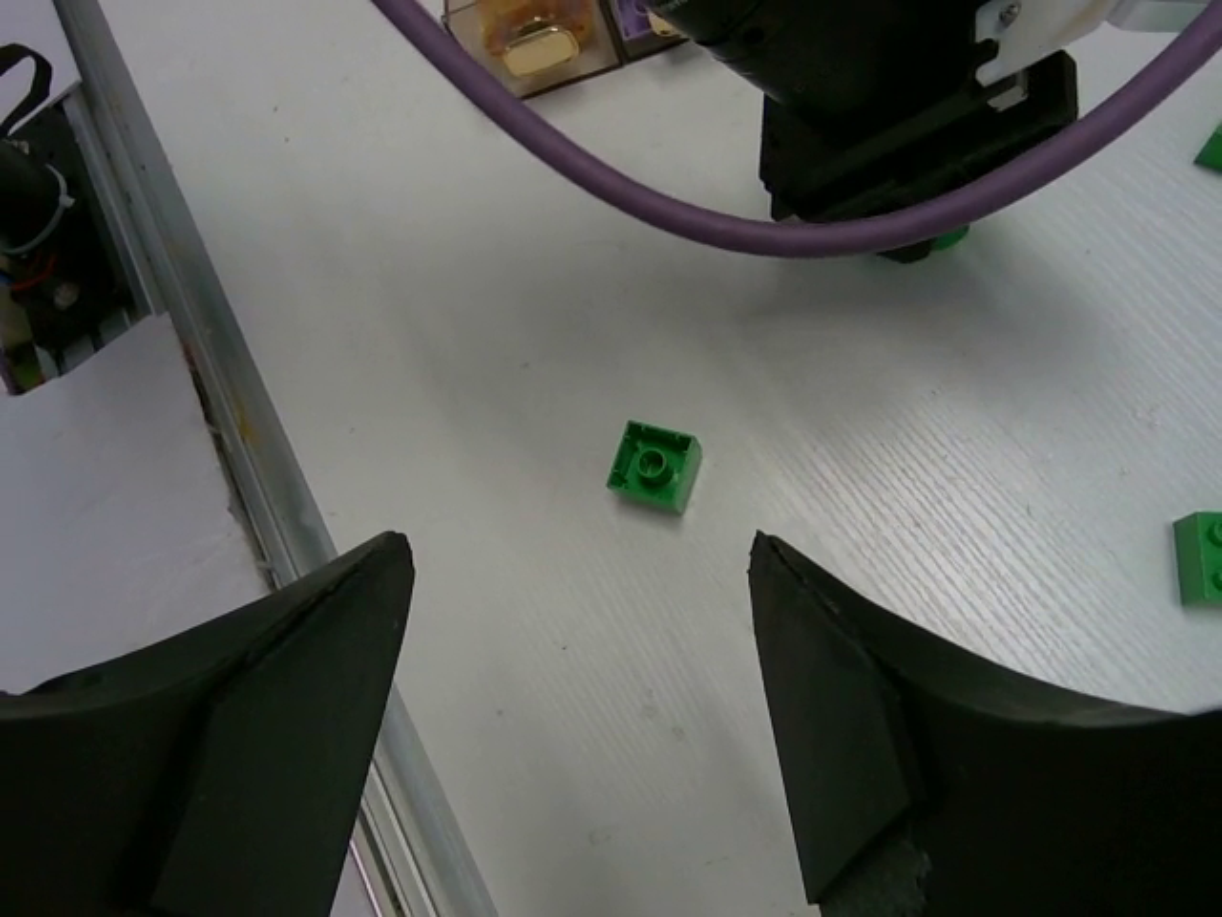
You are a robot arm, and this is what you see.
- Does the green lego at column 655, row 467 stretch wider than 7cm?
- No.
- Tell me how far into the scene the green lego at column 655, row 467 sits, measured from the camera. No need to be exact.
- The camera is 34cm from the green lego at column 655, row 467.
